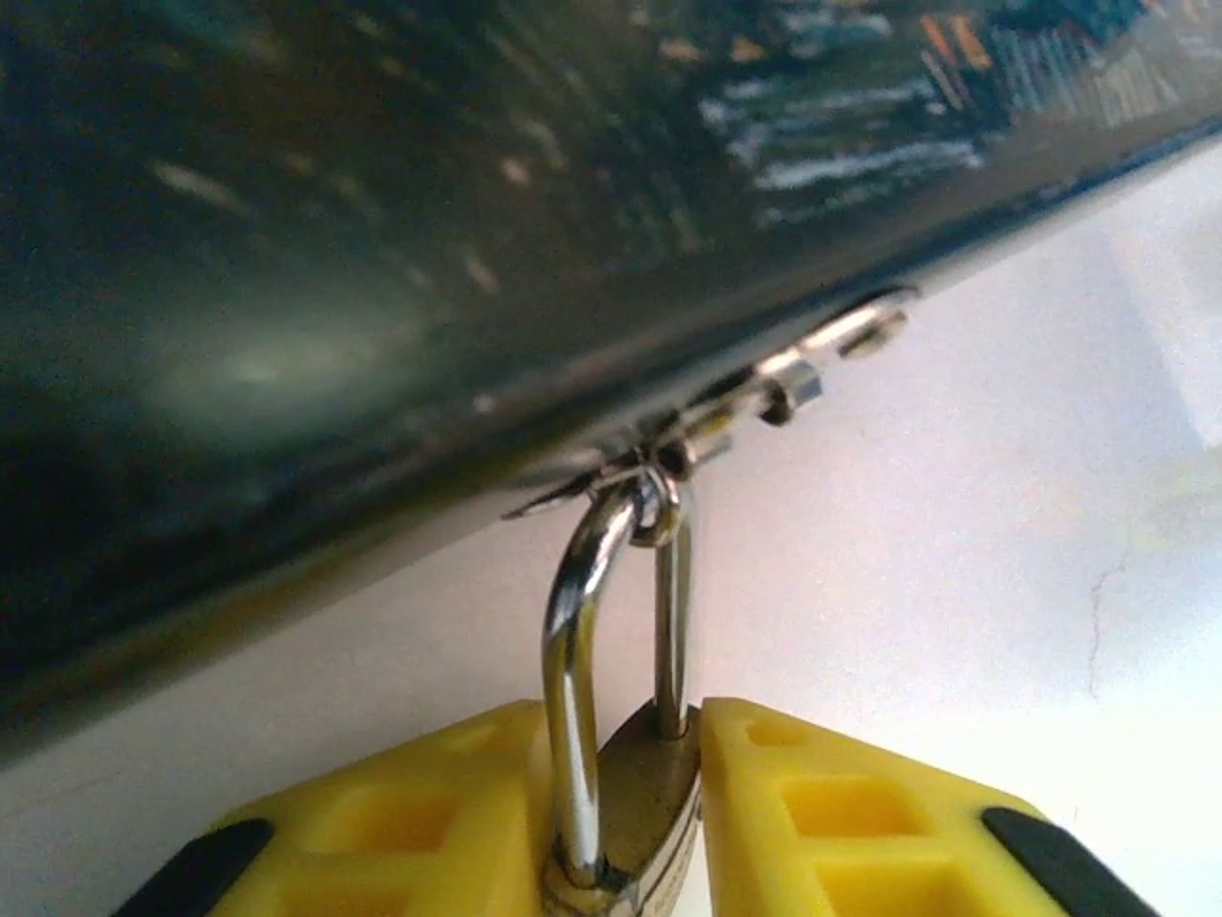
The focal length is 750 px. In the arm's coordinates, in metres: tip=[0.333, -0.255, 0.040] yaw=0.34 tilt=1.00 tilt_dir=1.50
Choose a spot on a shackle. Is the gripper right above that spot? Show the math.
Shackle: pixel (573, 631)
Going straight down, the gripper lands at: (626, 733)
Error right in the image ≈ -0.024 m
Error up in the image ≈ 0.005 m
Image right, in the arm's axes = (cos(yaw), sin(yaw)) = (cos(0.34), sin(0.34)) = (0.943, 0.333)
Image up, in the arm's axes = (-sin(yaw), cos(yaw)) = (-0.333, 0.943)
Move = error right * image right + error up * image up = -0.024 * (0.943, 0.333) + 0.005 * (-0.333, 0.943) = (-0.024, -0.003) m
Goal = tip + move = (0.333, -0.255) + (-0.024, -0.003) = (0.309, -0.258) m
Length of the move = sqrt((-0.024)^2 + (-0.003)^2) = 0.024 m
Lined up (within 0.02 m)? 0.024 >= 0.02, so no
